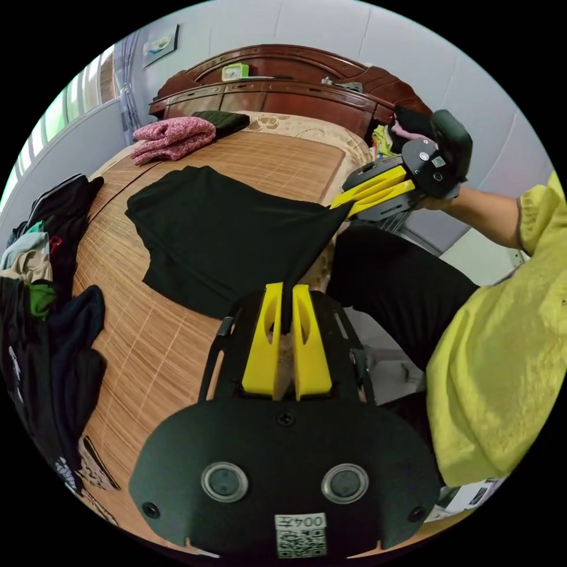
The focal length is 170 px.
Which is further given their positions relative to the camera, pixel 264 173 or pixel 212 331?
pixel 264 173

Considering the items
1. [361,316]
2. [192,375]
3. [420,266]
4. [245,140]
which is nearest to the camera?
[192,375]

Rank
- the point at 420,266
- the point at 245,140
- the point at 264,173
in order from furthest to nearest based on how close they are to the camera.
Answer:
the point at 245,140, the point at 264,173, the point at 420,266

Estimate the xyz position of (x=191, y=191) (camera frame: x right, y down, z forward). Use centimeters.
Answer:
(-29.7, -30.9, 42.6)

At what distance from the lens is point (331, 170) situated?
1.971 feet

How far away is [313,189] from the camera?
1.659 ft

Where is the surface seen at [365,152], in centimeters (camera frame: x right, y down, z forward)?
(52.3, -88.5, 78.3)

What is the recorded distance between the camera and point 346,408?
4.8 cm

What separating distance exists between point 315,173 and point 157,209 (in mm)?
583

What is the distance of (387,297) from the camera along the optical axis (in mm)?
361

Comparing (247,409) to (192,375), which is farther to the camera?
(192,375)

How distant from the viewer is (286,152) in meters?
0.658

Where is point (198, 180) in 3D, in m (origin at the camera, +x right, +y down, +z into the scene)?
(-0.295, -0.370, 0.451)

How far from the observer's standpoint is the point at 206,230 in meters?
0.365

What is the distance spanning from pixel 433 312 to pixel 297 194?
499 mm

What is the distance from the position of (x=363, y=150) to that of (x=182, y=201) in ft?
3.572

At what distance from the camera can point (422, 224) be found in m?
1.373

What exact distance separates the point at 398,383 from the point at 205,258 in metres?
1.292

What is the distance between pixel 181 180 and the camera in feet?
1.456

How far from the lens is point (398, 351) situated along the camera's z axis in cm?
64.5

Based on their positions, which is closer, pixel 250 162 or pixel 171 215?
pixel 171 215

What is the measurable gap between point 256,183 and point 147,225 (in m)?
0.374

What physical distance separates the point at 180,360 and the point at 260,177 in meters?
0.608
